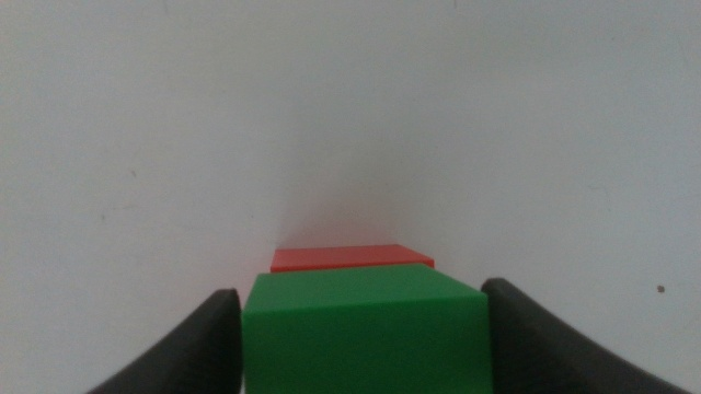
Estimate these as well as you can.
[request] Suppose you skip the green cube at <365, 335> except when it is farther from the camera than the red cube at <351, 259>. Do you skip the green cube at <365, 335>?
[reply] Yes.
[request] Of the statements the red cube at <351, 259> is nearer or the green cube at <365, 335> is nearer, regarding closeness to the lens, which one holds?
[reply] The green cube is nearer.
